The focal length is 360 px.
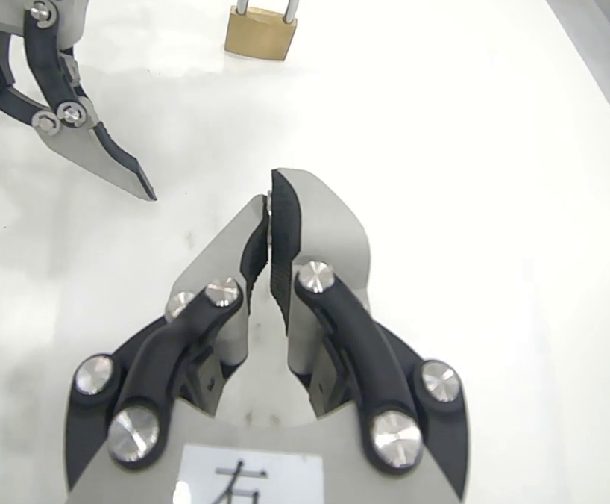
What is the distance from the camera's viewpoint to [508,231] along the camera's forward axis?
0.261 meters

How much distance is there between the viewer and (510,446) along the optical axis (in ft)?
0.720

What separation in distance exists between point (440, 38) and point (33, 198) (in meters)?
0.336

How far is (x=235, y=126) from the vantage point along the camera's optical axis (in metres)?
0.212

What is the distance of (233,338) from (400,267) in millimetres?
153

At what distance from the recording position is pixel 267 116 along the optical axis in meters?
0.222

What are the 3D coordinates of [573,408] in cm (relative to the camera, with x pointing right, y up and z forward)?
(16.0, -9.2, 24.1)

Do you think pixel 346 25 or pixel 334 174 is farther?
pixel 346 25

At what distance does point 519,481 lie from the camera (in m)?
0.216

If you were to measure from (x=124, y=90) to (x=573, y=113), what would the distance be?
0.379m

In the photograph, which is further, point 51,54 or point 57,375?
point 57,375

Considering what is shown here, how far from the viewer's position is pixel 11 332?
0.145m

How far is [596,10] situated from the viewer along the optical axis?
210.7 cm

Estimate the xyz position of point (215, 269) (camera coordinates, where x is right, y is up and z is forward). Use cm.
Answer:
(-2.4, -0.4, 9.8)

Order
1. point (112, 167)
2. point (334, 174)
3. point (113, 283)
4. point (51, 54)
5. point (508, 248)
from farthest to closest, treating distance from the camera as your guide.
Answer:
point (508, 248) → point (334, 174) → point (113, 283) → point (112, 167) → point (51, 54)

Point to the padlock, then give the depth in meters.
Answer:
(262, 33), 0.214 meters

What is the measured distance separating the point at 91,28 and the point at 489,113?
1.010 feet

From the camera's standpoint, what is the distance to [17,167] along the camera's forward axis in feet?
0.529
